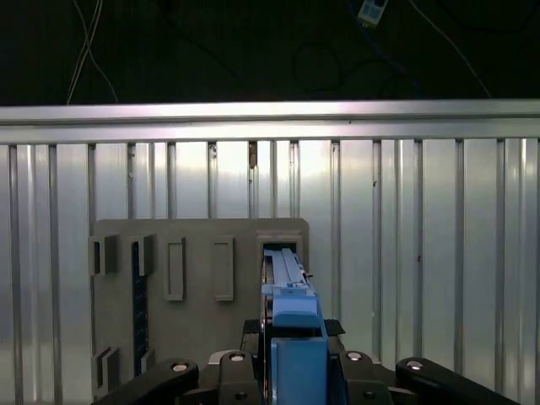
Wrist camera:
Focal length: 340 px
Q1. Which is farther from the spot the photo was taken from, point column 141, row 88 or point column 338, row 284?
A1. Point column 141, row 88.

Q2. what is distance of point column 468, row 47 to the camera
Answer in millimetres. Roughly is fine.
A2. 1124 mm.

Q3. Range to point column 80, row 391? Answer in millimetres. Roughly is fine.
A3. 333 mm.

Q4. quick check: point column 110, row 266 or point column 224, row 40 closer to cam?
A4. Point column 110, row 266.

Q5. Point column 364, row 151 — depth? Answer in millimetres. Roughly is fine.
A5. 323 mm.

